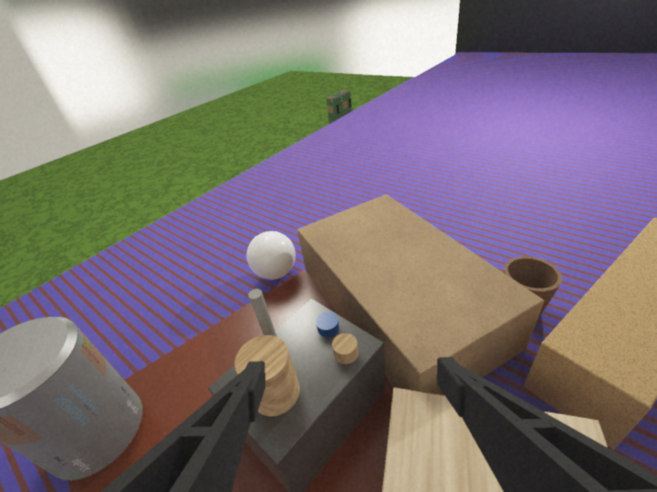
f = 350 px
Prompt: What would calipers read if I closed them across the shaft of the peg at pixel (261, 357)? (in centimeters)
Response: 3.3

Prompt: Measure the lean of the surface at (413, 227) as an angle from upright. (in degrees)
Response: 90

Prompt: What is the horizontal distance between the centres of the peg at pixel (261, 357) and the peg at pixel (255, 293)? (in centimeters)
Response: 3.5

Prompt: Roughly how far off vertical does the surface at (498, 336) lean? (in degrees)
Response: 0

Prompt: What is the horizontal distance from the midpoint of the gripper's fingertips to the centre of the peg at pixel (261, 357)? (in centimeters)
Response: 7.8

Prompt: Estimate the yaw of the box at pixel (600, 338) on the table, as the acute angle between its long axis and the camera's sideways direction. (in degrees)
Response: 38

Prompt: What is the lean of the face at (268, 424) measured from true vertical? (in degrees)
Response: 90

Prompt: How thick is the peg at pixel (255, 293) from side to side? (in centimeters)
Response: 0.9

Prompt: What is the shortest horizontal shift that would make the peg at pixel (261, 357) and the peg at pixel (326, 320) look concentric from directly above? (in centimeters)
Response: 6.2

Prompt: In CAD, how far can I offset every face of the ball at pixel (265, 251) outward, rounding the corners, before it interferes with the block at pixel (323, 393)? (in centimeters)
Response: 9.5

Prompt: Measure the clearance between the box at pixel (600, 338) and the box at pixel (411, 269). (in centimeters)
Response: 1.6

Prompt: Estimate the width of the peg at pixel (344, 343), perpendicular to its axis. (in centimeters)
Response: 1.8

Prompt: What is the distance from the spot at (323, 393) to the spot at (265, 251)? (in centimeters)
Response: 19.1

